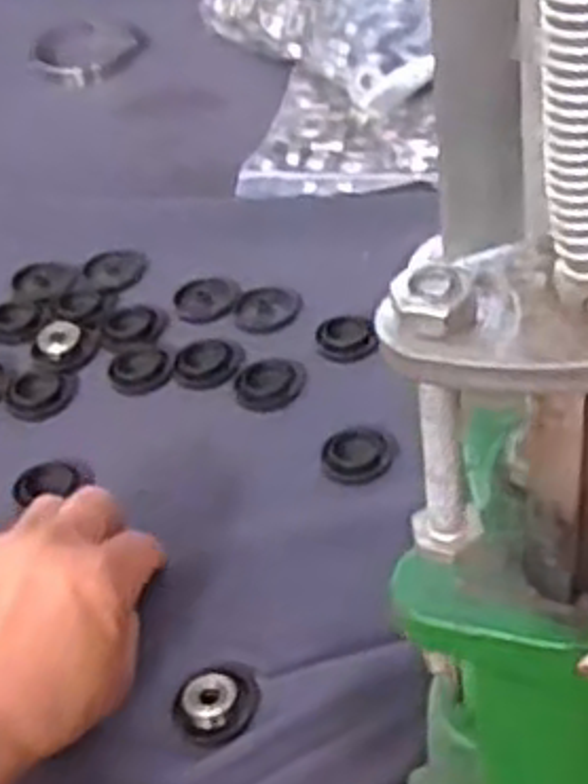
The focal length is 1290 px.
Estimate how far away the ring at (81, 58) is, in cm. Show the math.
Opposite edges: (31, 48), (145, 47)
Actual span: about 7.9 cm
Span in the image = sqrt((145 - 31)^2 + (48 - 47)^2) = 114 px
Depth = focal length * actual span / span in the image = 1290 * 7.9 / 114 = 89.4 cm
